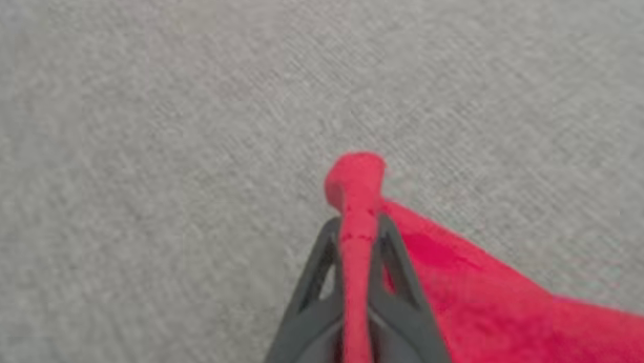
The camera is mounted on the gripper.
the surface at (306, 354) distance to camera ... 70 millimetres.
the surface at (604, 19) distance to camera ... 177 millimetres.
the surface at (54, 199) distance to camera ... 125 millimetres.
